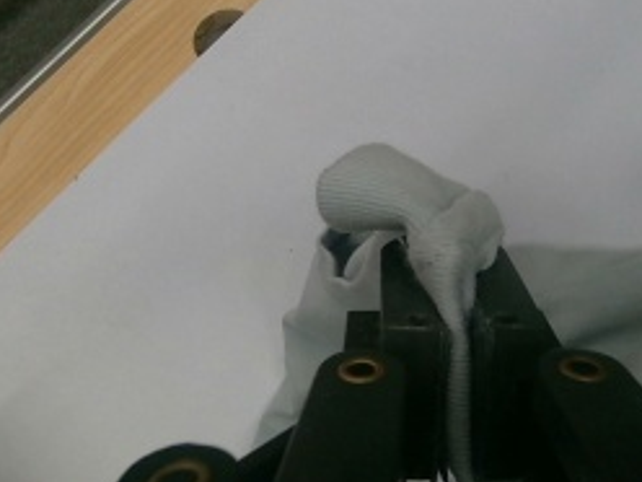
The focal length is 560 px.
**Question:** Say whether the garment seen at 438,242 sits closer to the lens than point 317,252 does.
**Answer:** Yes.

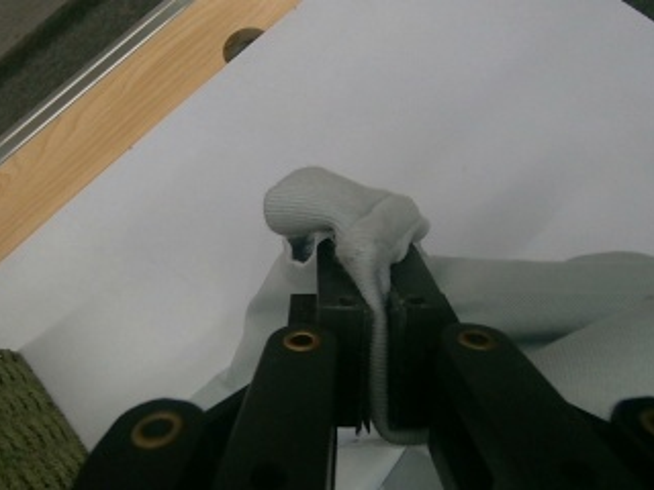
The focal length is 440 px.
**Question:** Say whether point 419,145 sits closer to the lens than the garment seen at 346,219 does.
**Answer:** No.

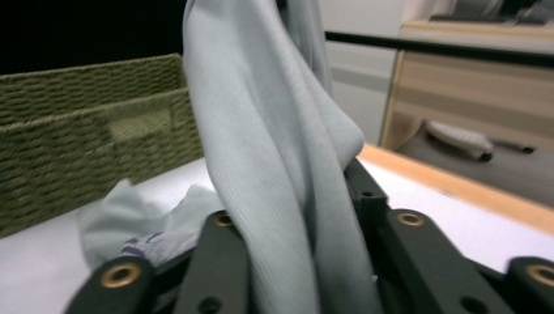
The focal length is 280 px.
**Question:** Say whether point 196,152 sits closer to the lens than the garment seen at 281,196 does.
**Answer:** No.

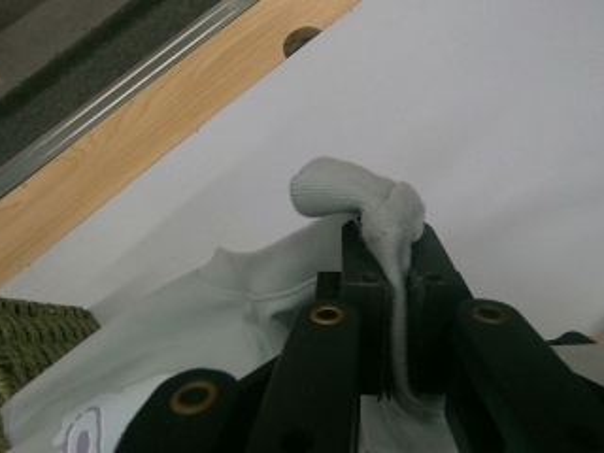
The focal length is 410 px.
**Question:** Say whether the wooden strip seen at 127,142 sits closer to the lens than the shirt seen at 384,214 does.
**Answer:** No.

